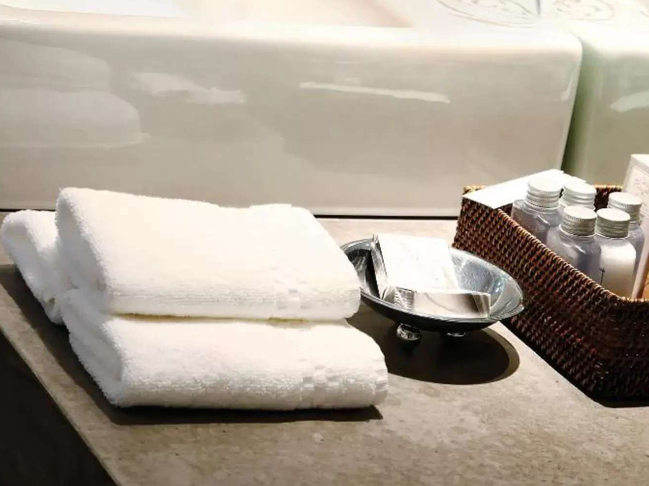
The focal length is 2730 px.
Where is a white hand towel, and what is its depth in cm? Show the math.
Position in the image: (223, 360)
Edge pixels: (73, 348), (385, 374)
Span in the image = √((385 - 73)² + (374 - 348)²) = 313 px
Physical span ≈ 15.3 cm
Depth = focal length × physical span / span in the image = 2730 × 15.3 / 313 = 133.4 cm
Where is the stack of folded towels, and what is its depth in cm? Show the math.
Position in the image: (200, 301)
Edge pixels: (4, 243), (382, 358)
Span in the image = √((382 - 4)² + (358 - 243)²) = 395 px
Physical span ≈ 19.7 cm
Depth = focal length × physical span / span in the image = 2730 × 19.7 / 395 = 136.2 cm
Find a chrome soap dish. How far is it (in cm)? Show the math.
Position in the image: (436, 306)
Edge pixels: (359, 284), (521, 306)
Span in the image = √((521 - 359)² + (306 - 284)²) = 163 px
Physical span ≈ 8.6 cm
Depth = focal length × physical span / span in the image = 2730 × 8.6 / 163 = 144.0 cm
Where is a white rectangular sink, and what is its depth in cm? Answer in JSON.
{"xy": [126, 22], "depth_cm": 150.3}
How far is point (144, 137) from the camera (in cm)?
151.0
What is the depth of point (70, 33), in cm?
147.9
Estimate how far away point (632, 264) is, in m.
1.458
